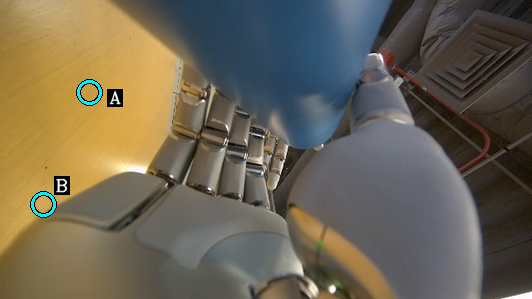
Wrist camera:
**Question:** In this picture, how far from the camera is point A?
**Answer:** Somewhere near 32.0 cm.

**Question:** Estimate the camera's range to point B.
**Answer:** Close to 26.9 cm.

